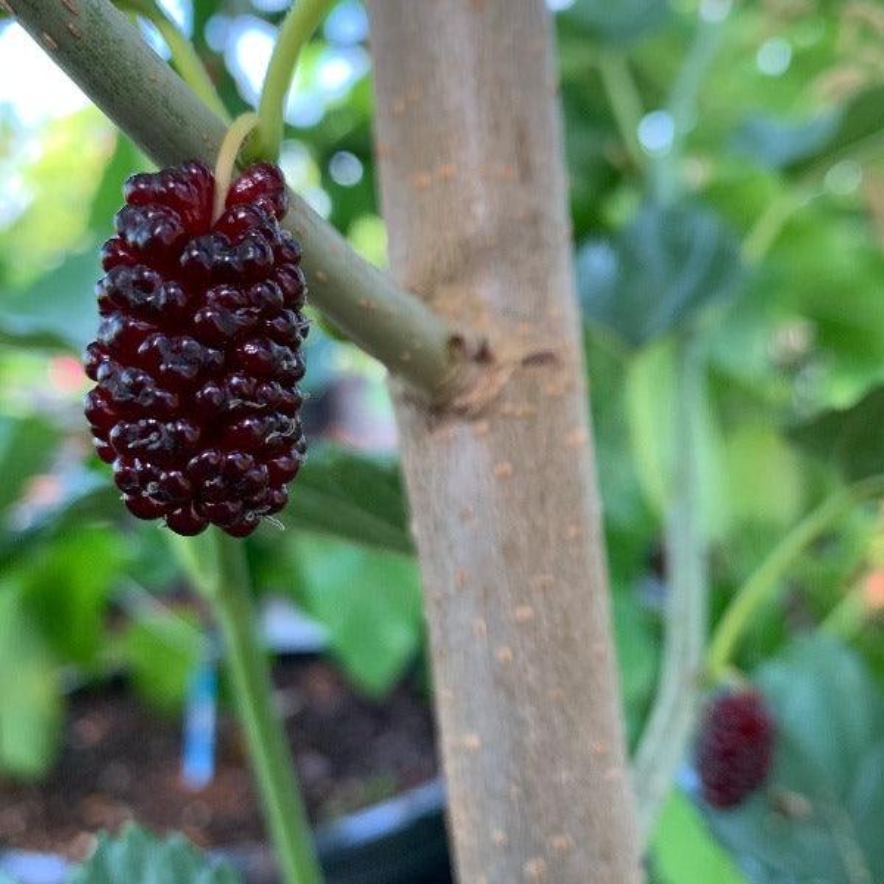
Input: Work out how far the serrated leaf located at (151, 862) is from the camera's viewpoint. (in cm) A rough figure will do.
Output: 26 centimetres, roughly.
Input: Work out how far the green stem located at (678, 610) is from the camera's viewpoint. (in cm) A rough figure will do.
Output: 31 centimetres, roughly.
